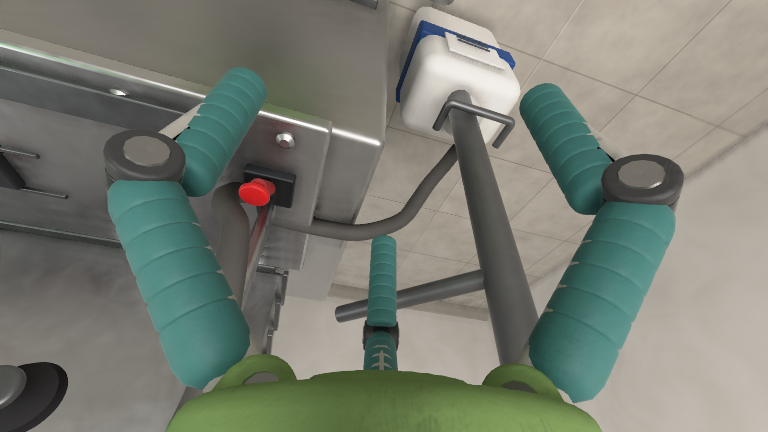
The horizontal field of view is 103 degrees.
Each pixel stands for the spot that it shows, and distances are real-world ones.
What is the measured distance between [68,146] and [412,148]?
130.8 centimetres

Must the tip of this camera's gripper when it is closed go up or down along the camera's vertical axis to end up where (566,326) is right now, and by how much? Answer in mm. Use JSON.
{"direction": "down", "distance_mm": 45}

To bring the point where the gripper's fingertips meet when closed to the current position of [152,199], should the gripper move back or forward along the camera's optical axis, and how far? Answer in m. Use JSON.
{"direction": "back", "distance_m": 0.067}

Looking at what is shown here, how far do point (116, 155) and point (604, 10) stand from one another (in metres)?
1.551

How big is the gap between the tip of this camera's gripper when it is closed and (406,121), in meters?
0.876

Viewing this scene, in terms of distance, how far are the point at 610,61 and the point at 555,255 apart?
4.885 ft

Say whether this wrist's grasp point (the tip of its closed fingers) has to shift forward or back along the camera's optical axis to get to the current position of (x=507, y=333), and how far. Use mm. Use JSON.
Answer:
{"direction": "forward", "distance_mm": 306}

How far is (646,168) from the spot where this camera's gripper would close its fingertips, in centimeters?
8.3

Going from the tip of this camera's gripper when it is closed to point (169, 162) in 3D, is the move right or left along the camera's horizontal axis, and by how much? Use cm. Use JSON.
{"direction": "left", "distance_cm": 4.8}

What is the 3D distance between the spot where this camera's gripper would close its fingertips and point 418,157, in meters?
1.567

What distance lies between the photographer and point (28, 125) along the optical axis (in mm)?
500

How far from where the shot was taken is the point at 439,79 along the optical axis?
844 millimetres

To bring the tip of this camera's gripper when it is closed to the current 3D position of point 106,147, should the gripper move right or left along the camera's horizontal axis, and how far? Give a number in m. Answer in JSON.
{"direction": "left", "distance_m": 0.057}

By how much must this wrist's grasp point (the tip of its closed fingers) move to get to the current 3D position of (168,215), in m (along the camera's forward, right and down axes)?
(-0.067, -0.045, 0.024)

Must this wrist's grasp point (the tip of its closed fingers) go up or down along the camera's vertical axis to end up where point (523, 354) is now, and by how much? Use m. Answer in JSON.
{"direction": "down", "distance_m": 0.051}

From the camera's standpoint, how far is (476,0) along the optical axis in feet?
3.625

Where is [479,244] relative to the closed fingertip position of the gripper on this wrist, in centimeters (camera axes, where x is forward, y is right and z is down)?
(42.1, 16.9, 7.5)

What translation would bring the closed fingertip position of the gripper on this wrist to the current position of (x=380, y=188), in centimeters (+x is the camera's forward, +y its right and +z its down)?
(171.5, -2.4, -14.2)

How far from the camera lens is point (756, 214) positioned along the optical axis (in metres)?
1.416

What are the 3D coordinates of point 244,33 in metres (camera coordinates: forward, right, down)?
(0.641, -0.292, -0.382)
